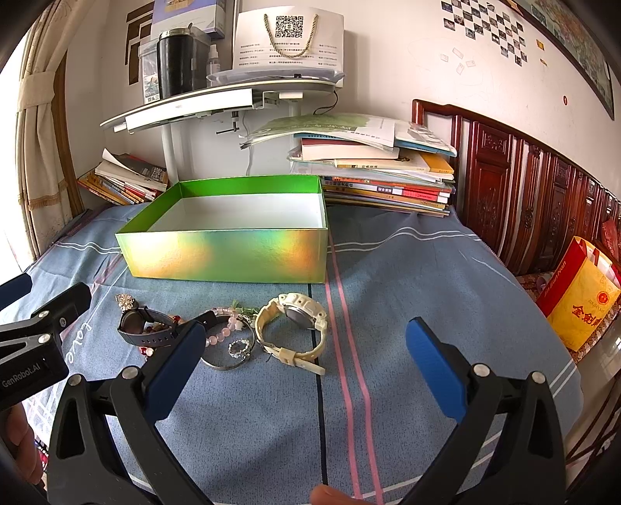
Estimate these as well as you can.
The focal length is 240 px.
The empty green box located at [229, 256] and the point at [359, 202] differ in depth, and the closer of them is the empty green box located at [229, 256].
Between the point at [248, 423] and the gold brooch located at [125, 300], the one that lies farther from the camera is the gold brooch located at [125, 300].
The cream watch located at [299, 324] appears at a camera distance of twenty-two centimetres.
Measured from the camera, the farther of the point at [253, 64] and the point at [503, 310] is the point at [253, 64].
